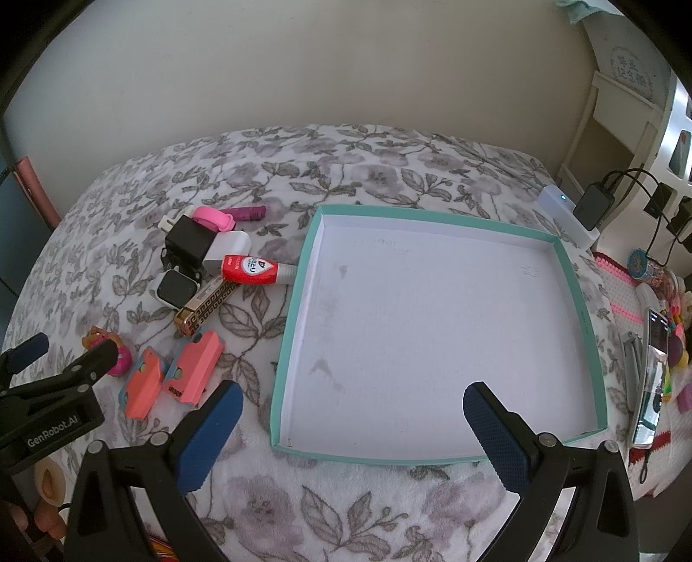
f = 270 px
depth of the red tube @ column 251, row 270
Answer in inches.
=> 9 in
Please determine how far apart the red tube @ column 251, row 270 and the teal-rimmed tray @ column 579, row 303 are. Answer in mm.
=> 343 mm
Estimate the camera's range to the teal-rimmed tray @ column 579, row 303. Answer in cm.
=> 21 cm
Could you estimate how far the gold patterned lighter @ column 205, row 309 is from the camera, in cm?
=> 22 cm
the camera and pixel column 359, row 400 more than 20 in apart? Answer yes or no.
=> no
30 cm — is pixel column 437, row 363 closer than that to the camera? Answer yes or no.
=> yes
